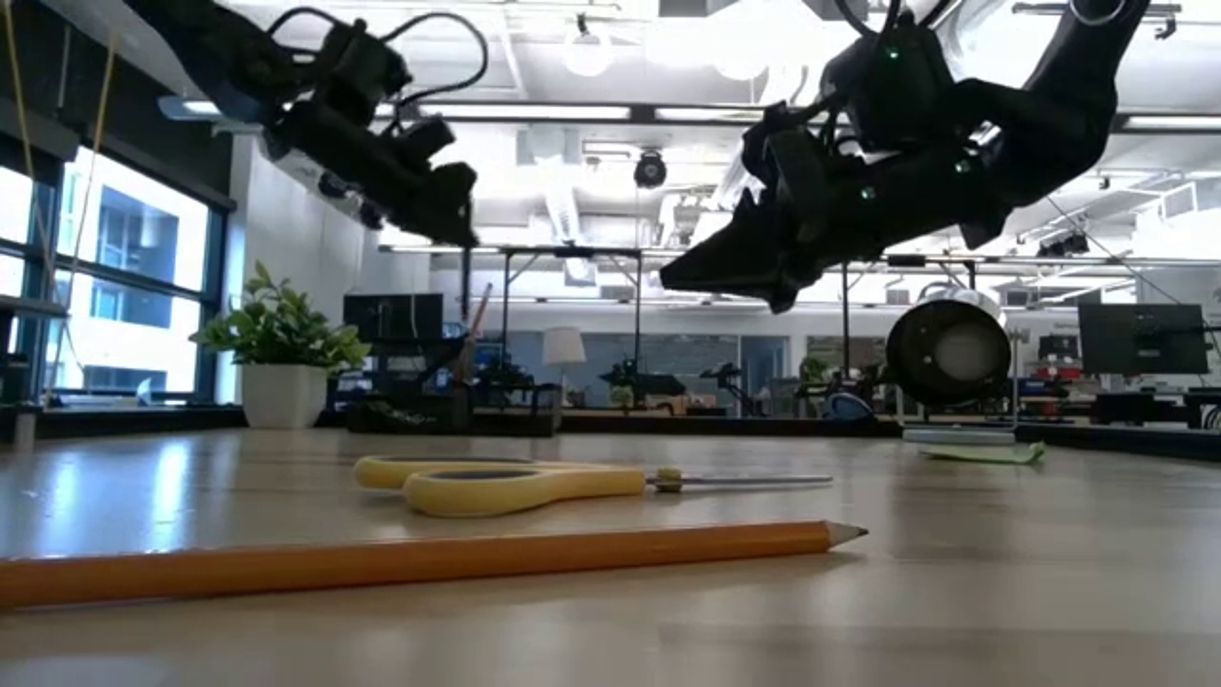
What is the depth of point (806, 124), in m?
0.391
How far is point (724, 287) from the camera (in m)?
0.423
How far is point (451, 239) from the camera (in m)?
0.656
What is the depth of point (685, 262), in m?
0.417
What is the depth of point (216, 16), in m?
0.493
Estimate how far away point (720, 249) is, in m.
0.411
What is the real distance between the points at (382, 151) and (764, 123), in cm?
36.2
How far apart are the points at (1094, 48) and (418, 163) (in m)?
0.537
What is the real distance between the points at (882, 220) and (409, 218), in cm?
46.6
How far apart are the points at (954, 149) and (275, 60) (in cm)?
51.6
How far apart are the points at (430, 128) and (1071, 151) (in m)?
0.525
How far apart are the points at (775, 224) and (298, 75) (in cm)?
41.8
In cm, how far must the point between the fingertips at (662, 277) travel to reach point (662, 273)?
0.5
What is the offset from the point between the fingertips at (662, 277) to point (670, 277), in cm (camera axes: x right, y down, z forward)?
0.5, 0.1, -0.7
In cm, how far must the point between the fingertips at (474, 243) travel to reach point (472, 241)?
1.1
